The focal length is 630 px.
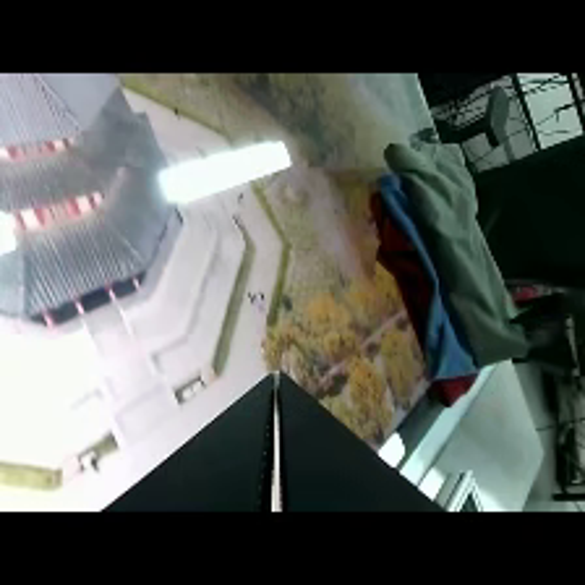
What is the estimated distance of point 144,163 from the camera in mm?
561

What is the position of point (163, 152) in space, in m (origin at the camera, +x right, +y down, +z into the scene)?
(-0.102, -0.139, 0.582)

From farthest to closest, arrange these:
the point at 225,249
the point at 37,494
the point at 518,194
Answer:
the point at 518,194 → the point at 225,249 → the point at 37,494

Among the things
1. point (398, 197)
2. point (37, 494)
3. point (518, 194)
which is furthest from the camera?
point (518, 194)

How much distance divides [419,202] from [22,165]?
550 mm

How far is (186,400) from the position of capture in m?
0.542

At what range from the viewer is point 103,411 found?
1.565 feet

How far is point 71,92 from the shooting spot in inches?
20.37

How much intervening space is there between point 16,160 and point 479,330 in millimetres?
655

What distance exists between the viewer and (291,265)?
0.696 m

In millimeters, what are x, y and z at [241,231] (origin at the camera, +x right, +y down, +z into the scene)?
(-32, -73, 642)

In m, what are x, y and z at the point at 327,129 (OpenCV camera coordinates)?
(0.071, -0.226, 0.816)

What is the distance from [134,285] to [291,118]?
1.116 ft

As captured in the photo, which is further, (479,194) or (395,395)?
(479,194)

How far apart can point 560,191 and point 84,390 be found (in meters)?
1.351

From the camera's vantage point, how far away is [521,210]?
156.6cm

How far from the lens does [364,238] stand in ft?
2.725

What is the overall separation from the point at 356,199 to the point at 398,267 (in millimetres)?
112

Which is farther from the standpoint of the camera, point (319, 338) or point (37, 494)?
point (319, 338)

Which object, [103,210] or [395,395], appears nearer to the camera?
[103,210]

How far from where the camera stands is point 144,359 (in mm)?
516

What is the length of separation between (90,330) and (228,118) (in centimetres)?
29.9

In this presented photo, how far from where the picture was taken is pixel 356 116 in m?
0.883
